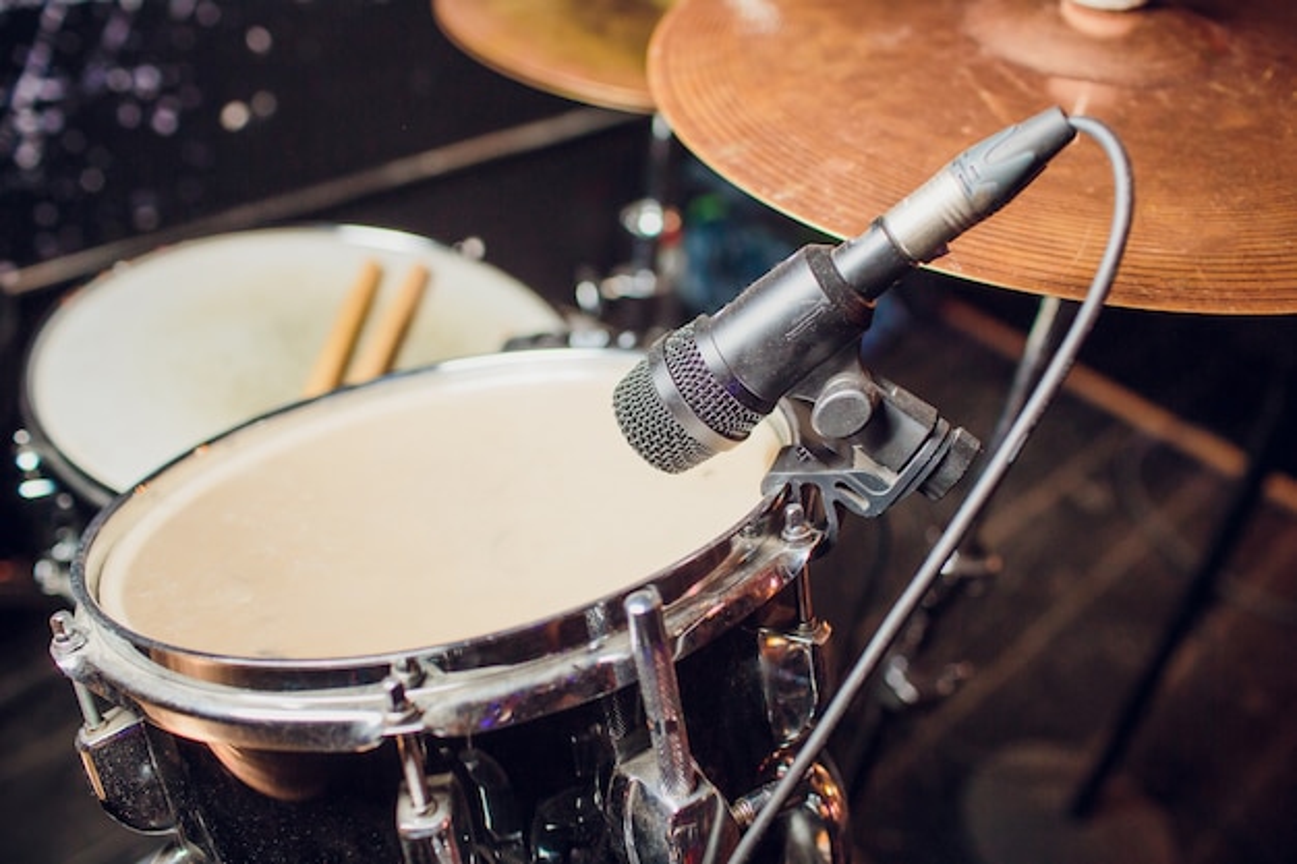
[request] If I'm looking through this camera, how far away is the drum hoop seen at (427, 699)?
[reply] Measured from the camera, the drum hoop seen at (427, 699) is 52.1 centimeters away.
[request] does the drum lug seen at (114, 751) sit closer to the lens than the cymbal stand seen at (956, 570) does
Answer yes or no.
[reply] yes
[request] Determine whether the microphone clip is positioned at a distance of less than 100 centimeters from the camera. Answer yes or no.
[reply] yes
